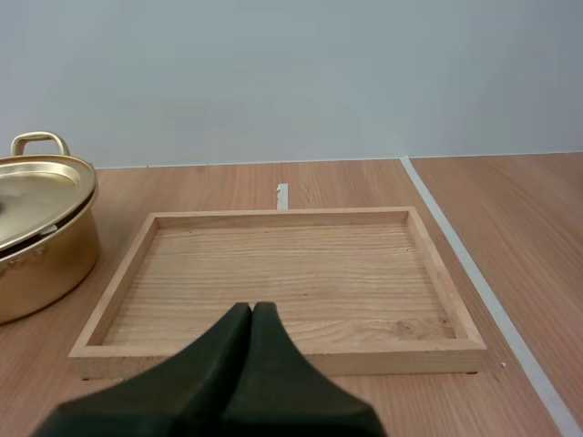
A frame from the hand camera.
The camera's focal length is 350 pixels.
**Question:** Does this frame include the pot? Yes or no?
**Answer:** yes

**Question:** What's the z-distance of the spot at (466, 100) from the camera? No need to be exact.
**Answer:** The spot at (466, 100) sits about 0.43 metres away.

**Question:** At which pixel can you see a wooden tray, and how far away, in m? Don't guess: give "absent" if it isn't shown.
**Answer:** (291, 296), 0.27 metres

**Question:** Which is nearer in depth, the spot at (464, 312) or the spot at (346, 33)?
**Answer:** The spot at (464, 312) is closer.

